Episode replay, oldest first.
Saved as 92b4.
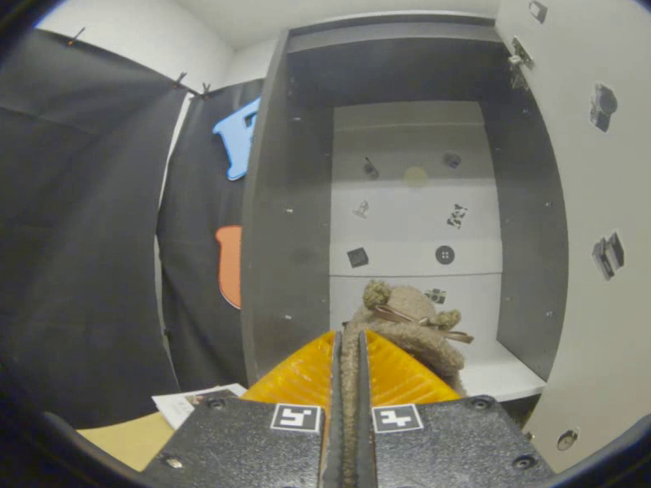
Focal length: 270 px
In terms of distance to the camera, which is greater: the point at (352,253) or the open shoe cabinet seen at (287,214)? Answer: the point at (352,253)
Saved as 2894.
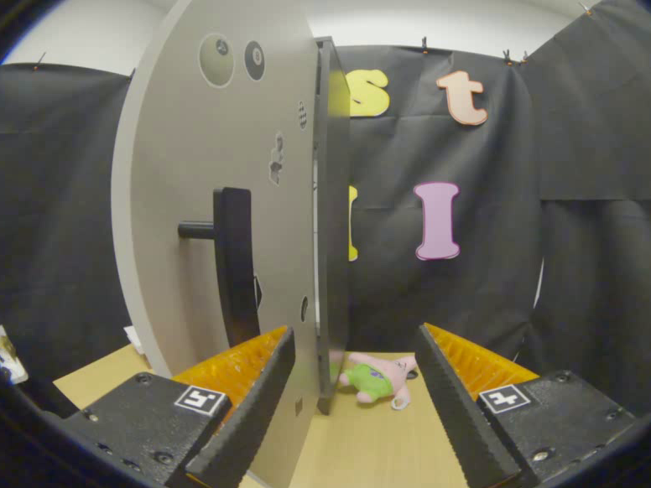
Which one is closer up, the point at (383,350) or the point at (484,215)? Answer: the point at (484,215)
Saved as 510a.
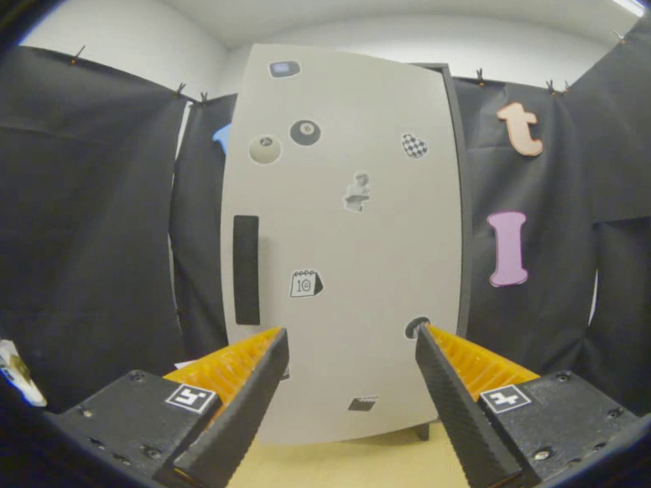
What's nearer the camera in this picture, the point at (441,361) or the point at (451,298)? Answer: the point at (441,361)
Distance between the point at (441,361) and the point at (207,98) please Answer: 1820 mm
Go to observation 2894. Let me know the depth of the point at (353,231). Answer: 954 mm
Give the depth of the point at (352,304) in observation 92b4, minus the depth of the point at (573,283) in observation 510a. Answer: -242 mm
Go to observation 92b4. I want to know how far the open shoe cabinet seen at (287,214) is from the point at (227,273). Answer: 535 mm
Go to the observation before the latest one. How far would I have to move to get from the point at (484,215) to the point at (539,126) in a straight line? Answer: 475 mm
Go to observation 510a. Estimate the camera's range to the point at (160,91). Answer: 1077 mm
